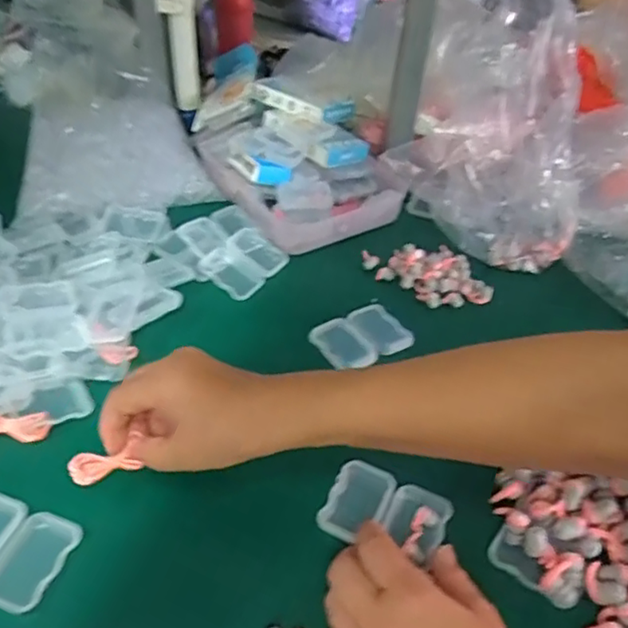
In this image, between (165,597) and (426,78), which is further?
(426,78)

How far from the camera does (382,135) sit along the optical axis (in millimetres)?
760

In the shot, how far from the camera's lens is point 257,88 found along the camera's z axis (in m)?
0.748

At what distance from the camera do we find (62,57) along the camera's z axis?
77.1cm

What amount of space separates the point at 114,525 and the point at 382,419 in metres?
0.192

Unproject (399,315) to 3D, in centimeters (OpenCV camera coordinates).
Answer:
(7.7, 0.2, 56.1)

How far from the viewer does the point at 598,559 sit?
1.286ft

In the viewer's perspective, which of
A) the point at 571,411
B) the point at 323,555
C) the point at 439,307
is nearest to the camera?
the point at 571,411

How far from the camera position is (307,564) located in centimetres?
39.2

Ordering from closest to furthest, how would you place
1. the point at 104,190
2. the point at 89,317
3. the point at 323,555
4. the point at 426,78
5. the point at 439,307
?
the point at 323,555, the point at 89,317, the point at 439,307, the point at 104,190, the point at 426,78

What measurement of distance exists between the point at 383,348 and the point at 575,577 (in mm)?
221

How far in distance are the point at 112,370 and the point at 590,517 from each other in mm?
353

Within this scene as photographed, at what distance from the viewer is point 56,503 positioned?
39.8cm

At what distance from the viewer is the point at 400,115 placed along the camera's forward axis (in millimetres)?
731

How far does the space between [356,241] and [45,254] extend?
300mm

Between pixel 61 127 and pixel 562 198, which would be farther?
pixel 61 127

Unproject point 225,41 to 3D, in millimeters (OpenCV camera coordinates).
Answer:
(-181, -561, 1277)

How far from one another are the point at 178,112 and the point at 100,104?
89 millimetres

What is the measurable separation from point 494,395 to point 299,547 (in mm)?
169

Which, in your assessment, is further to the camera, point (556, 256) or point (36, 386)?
point (556, 256)

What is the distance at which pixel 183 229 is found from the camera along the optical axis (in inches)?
23.95

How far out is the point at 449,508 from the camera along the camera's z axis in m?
0.416

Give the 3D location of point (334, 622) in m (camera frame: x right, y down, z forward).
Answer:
(0.011, 0.170, 0.343)
